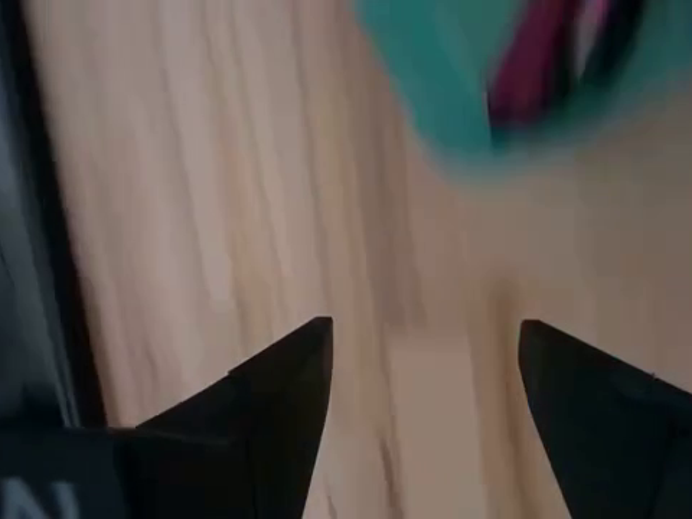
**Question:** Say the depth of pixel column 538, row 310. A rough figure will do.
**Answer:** 18 centimeters

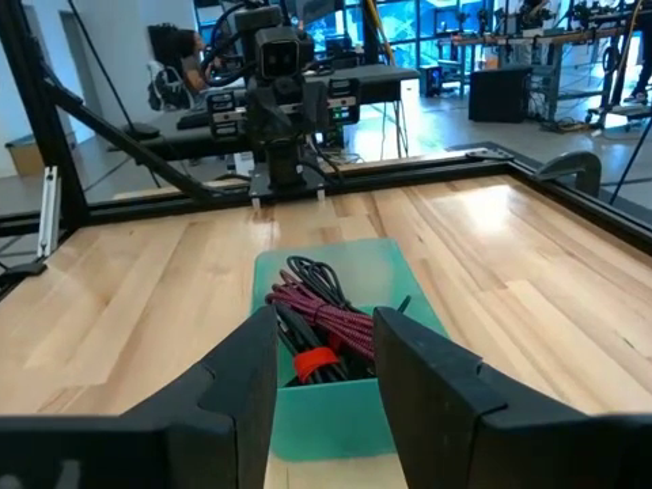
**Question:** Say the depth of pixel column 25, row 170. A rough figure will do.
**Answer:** 454 centimeters

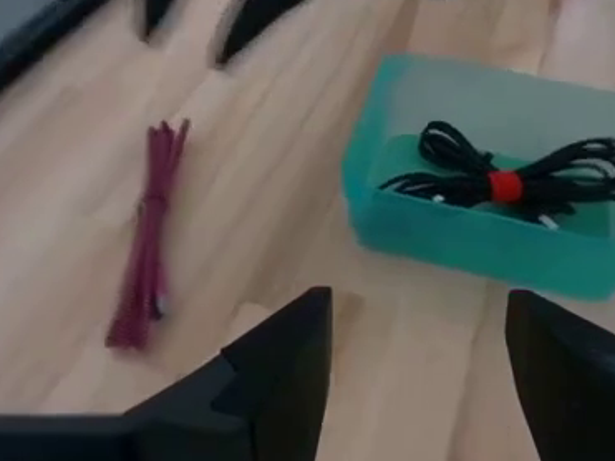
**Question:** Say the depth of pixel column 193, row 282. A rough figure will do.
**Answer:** 33 centimeters

